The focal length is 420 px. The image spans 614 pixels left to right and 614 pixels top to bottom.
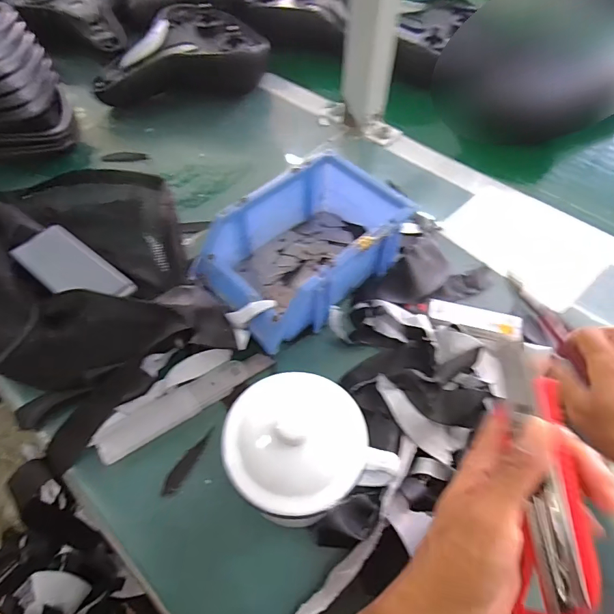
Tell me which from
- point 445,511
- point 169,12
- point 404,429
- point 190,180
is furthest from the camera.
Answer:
point 169,12

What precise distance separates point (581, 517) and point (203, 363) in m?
0.278

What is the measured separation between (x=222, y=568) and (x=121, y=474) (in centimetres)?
10.4

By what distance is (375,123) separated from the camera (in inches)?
22.31

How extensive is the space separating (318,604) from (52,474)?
0.219m

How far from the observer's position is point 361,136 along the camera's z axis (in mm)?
565

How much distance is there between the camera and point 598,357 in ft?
1.009

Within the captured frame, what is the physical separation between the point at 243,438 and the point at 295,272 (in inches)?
8.16

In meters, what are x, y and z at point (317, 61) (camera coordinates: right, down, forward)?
(0.018, -0.450, 0.776)

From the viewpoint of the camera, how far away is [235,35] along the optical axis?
1.983ft

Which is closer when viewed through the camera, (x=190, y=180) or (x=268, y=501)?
(x=268, y=501)

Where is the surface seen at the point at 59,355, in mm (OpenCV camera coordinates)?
(-193, 38, 320)

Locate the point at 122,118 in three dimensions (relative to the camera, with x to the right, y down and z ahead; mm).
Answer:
(-281, -286, 635)

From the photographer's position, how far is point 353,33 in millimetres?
483

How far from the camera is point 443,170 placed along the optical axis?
54.2 centimetres

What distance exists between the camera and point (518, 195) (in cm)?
49.1

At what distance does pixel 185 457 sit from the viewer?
32.2 cm

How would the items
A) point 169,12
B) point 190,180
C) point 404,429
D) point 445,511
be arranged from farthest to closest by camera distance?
point 169,12, point 190,180, point 404,429, point 445,511

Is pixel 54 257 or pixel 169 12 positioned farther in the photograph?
pixel 169 12

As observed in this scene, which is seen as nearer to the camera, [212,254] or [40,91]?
[212,254]

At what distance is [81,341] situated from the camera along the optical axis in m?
0.321

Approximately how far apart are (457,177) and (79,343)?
0.468m

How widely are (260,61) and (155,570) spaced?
0.628m
